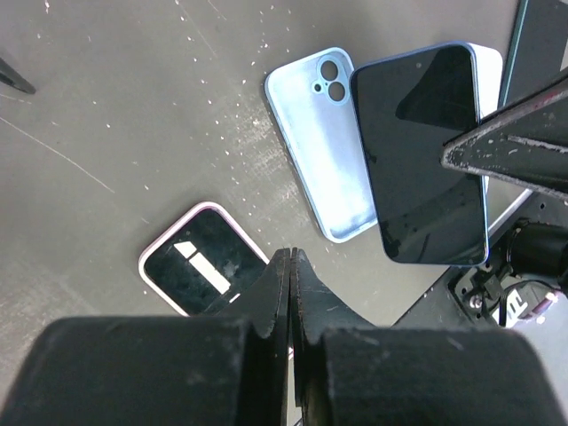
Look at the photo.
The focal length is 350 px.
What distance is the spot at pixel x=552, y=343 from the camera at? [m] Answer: 0.447 m
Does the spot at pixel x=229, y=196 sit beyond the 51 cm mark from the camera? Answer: no
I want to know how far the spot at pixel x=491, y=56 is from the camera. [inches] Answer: 13.2 in
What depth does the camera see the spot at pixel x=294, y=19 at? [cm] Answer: 27.0 cm
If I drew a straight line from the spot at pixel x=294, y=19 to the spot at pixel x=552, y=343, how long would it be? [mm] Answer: 500 mm
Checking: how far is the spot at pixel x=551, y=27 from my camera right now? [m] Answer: 0.362 m
